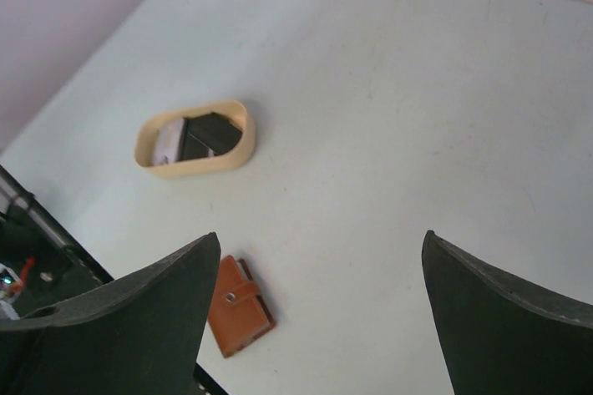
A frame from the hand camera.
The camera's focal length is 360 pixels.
Question: Estimate the straight-line distance from the gripper tips to the card holder near x=240, y=319. Use millimeters. No need to be exact. Digits only.
Answer: 320

